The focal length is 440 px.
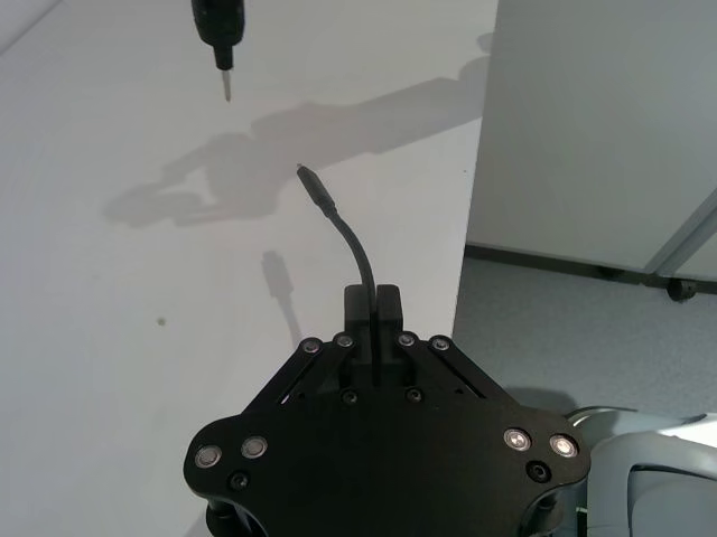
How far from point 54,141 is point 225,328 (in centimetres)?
28.0

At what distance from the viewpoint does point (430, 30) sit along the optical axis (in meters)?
0.464

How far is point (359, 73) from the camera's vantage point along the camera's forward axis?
1.412 feet

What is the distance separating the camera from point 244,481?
0.099 metres

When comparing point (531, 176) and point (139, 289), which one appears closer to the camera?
point (139, 289)

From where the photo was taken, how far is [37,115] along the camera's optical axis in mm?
431

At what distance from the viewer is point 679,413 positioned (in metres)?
1.178

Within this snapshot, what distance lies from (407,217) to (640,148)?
0.957m

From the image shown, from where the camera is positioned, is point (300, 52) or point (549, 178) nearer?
point (300, 52)

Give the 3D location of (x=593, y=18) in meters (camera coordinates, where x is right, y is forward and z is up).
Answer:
(0.438, 0.811, 0.469)

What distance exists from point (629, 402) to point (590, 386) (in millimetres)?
101

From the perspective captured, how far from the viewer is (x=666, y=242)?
48.77 inches

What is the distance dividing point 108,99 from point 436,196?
34.6cm

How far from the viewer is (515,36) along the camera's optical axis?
86.7 centimetres

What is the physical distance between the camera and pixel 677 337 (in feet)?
4.310

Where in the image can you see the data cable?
(350, 237)

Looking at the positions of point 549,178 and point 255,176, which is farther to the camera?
point 549,178

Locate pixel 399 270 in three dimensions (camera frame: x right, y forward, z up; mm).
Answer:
(28, 295, 0)
